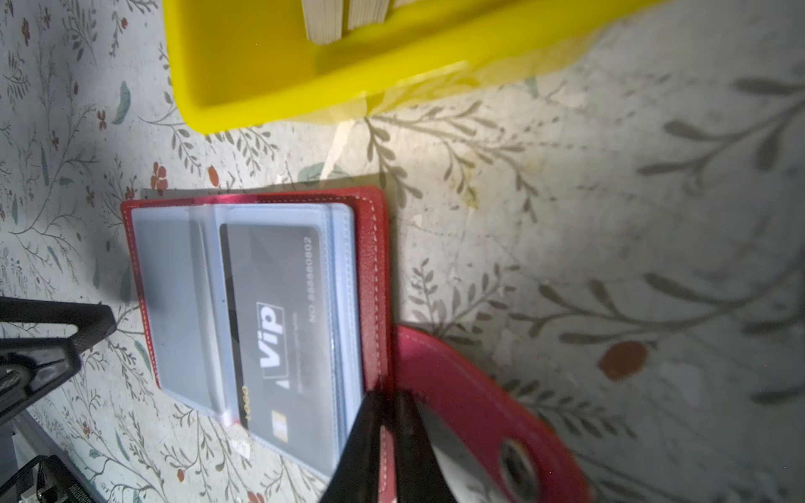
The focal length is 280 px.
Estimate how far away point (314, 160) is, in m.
0.10
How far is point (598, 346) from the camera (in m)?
0.07
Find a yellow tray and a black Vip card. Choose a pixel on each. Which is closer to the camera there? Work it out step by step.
Yellow tray: pixel (250, 72), depth ~ 7.5 cm
Black Vip card: pixel (272, 255), depth ~ 9.7 cm
Compare the depths: 7.5 < 9.7
Answer: yellow tray
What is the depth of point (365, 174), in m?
0.09
